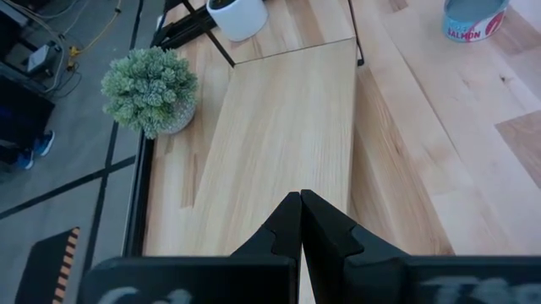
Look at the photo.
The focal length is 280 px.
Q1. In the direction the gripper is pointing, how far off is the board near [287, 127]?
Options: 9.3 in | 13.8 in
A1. 9.3 in

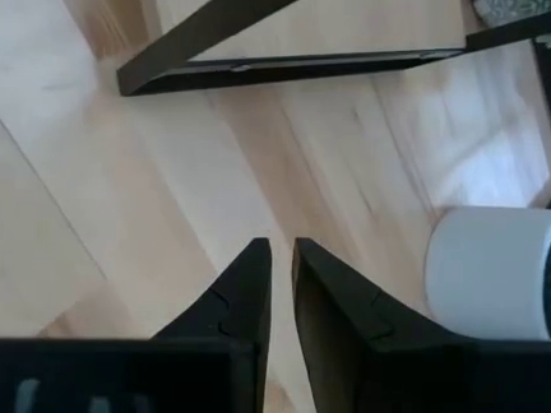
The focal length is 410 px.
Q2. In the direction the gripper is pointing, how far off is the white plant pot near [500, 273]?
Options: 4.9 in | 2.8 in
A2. 4.9 in

